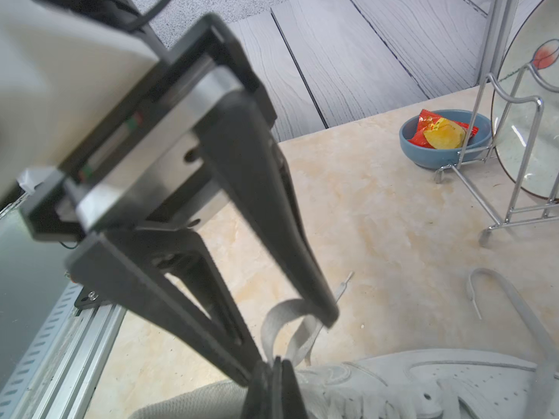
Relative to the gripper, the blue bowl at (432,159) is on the right.
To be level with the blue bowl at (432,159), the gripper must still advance 0.29m.
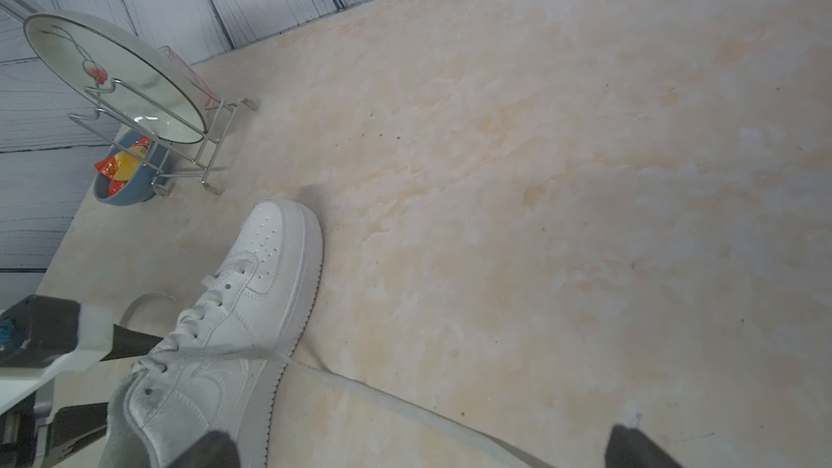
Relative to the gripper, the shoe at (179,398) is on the left.
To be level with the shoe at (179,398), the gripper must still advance 0.11m.
